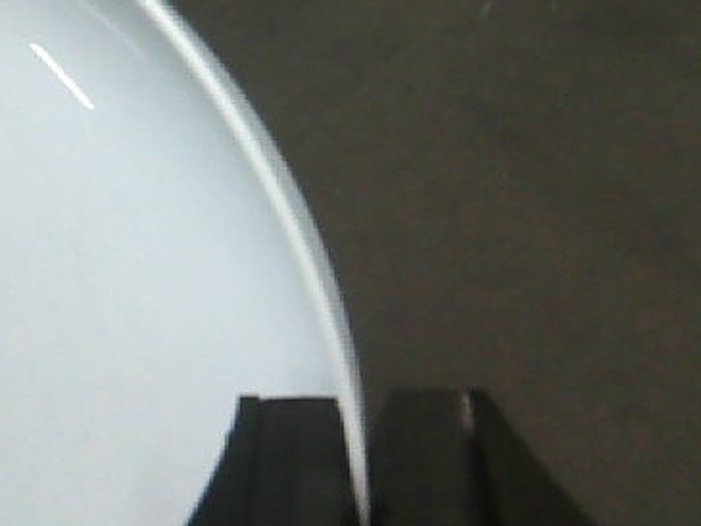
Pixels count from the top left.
### Is the spot at pixel (310,421) nearer the camera than the spot at pixel (127,288) is?
A) No
B) Yes
B) Yes

### Is the spot at pixel (463,29) nearer the camera than the spot at pixel (513,194) is?
A) No
B) Yes
A) No

### Let me know the depth of the spot at pixel (684,298).
A) 151cm
B) 93cm
C) 57cm
C) 57cm

### Say the depth of the spot at pixel (371,333).
A) 258cm
B) 56cm
C) 553cm
D) 120cm
B) 56cm

### Depth of the spot at pixel (502,239) from the viewer?
A) 61cm
B) 119cm
A) 61cm

### how far the spot at pixel (463,29) from the spot at pixel (502,239)
A) 17cm
B) 54cm
C) 36cm
D) 25cm
D) 25cm

